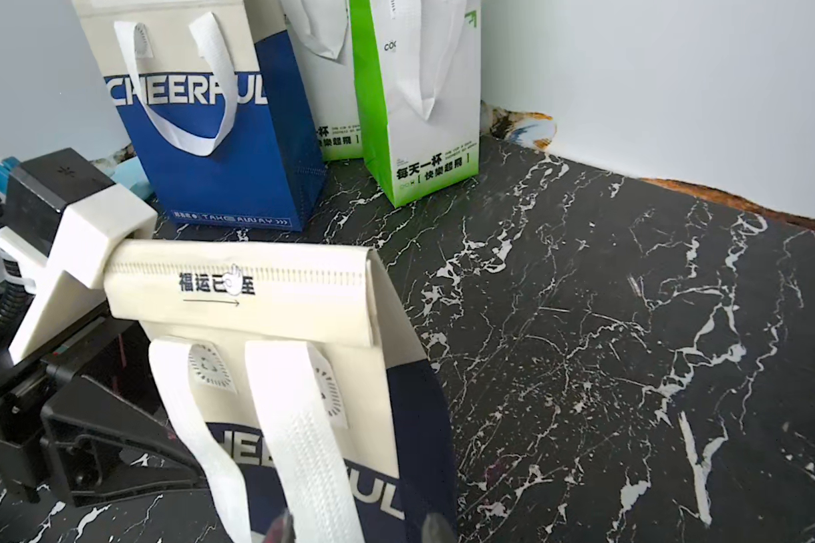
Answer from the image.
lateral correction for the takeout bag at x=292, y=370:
Left.
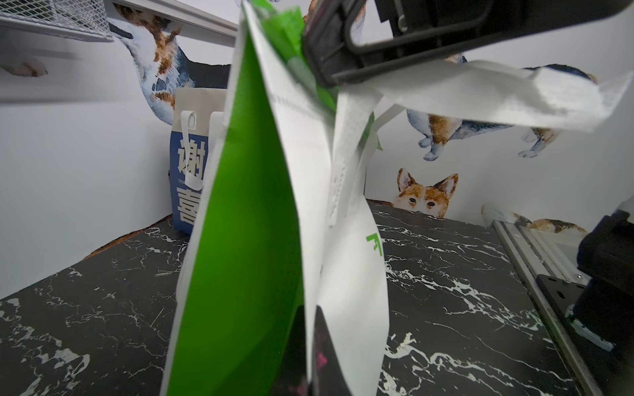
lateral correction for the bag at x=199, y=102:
Left.
